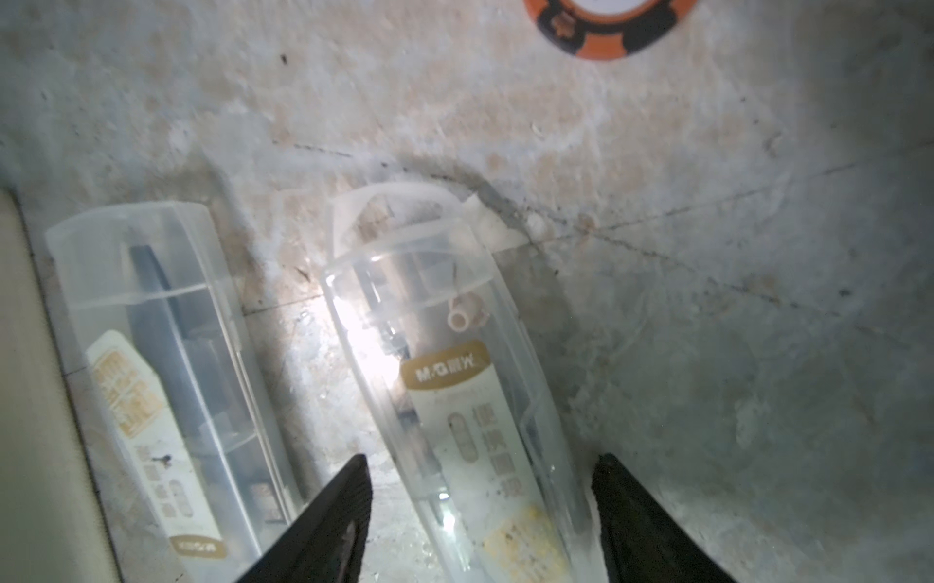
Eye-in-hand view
Does the extended centerline of the gripper come within 2in of the white label located at (124, 377)? -> no
Does the extended centerline of the gripper come within 1.7in of the poker chip located at (595, 29)? -> no
What is the remaining forward travel for the fingers to reach the poker chip located at (595, 29)? -> Approximately 1.1in.
Along the tool's pointing axis, how far past the tip is the white label located at (124, 377)? -> Roughly 0.3in.
